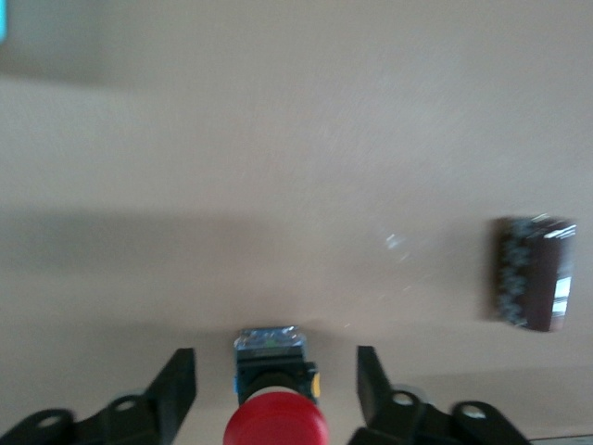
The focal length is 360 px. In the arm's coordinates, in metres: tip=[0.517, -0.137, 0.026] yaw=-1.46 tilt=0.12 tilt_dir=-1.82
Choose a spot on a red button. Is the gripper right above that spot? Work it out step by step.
Red button: pixel (276, 421)
Going straight down, the gripper lands at: (276, 362)
Offset right in the image ≈ -0.002 m
Offset up in the image ≈ -0.001 m
Image right, in the arm's axes = (cos(yaw), sin(yaw)) = (cos(-1.46), sin(-1.46)) = (0.111, -0.994)
Image up, in the arm's axes = (-sin(yaw), cos(yaw)) = (0.994, 0.111)
Move = offset right × image right + offset up × image up = -0.002 × (0.111, -0.994) + (-0.001) × (0.994, 0.111) = (-0.001, 0.002) m
New position = tip + move = (0.517, -0.137) + (-0.001, 0.002) = (0.516, -0.135) m
Length of the move = √((-0.001)² + 0.002²) = 0.002 m
Lined up (within 0.02 m)? 0.002 < 0.02, so yes
